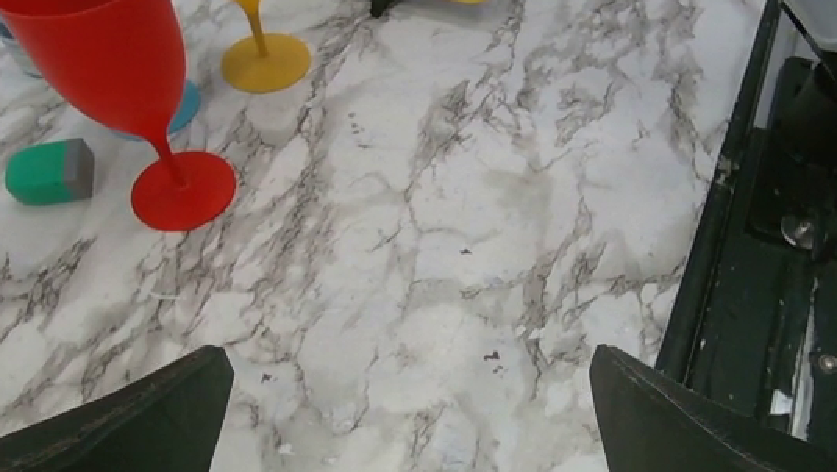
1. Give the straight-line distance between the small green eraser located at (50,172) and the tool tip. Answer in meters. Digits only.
0.40
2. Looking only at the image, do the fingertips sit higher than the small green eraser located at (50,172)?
no
